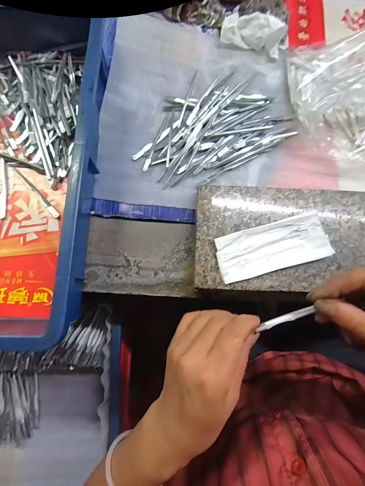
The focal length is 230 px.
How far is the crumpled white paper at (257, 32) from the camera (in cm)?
35.5
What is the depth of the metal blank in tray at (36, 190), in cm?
31.4
